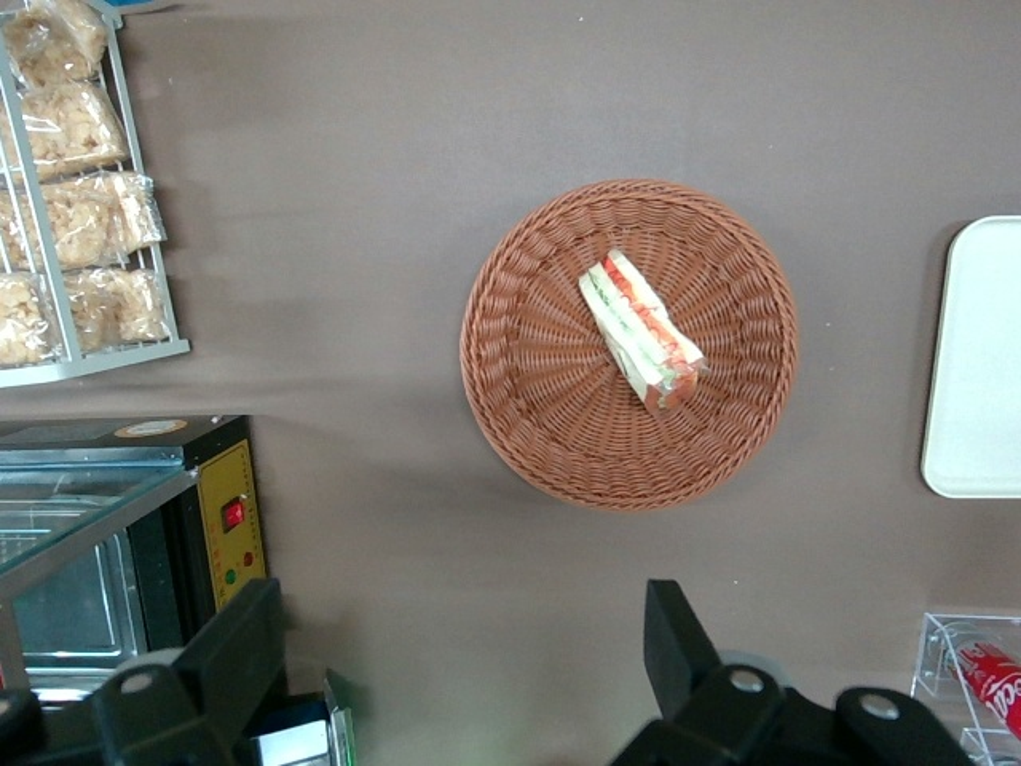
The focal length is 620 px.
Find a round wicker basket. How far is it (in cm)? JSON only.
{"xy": [525, 367], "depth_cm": 59.7}
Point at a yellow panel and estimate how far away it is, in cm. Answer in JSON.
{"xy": [224, 519], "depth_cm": 56.7}
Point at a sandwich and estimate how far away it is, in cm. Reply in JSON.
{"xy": [640, 329], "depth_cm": 49.5}
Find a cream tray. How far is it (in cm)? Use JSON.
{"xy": [978, 361], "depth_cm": 58.0}
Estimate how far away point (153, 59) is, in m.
0.570
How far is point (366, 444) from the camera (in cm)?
63.1
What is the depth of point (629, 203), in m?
0.535
